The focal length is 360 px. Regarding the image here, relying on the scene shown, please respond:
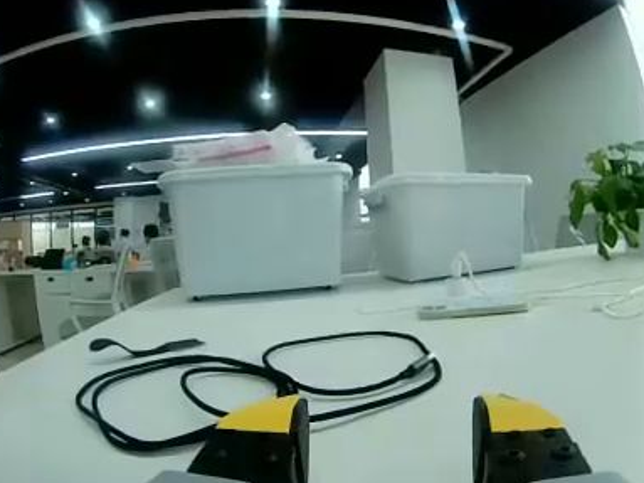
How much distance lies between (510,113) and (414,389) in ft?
12.796

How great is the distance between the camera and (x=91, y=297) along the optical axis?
6.911 feet

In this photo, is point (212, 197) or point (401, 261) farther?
point (401, 261)

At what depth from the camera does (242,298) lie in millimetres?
758

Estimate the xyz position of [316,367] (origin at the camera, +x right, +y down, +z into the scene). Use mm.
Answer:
(-8, 112, 303)

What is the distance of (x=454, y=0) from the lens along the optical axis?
7.789ft

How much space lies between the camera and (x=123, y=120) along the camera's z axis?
4.385 meters

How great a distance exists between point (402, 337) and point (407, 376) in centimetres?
12.0

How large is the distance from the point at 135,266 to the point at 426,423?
2.752 m

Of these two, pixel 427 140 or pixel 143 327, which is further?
pixel 427 140

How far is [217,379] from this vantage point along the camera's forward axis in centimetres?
28.5

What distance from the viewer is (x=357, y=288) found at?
30.77 inches

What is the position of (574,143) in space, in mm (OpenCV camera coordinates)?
(2121, -839, 2385)

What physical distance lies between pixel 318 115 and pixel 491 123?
2.456 metres

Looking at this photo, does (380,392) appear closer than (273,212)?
Yes

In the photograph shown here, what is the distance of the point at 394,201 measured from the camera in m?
0.778

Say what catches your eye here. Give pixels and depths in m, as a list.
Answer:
- potted plant [633,194]: 0.620 m
- white pillar [414,113]: 2.917 m

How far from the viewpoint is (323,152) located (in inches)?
219.36
